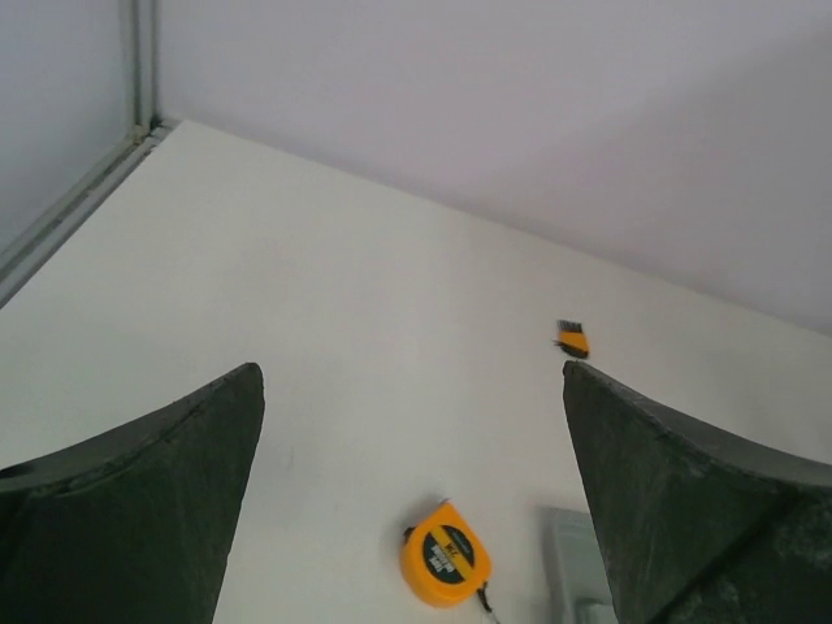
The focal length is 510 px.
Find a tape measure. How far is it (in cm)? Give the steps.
Position in the image: (446, 564)
Endpoints: (416, 526), (470, 596)
Apparent size = √((470 - 416)² + (596 - 526)²) = 88 px
Physical size ≈ 5.8 cm
Distance from the camera = focal length · physical size / apparent size = 510 · 5.8 / 88 = 33.6 cm
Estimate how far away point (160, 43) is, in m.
0.60
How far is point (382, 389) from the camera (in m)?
0.46
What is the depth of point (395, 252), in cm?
60.7
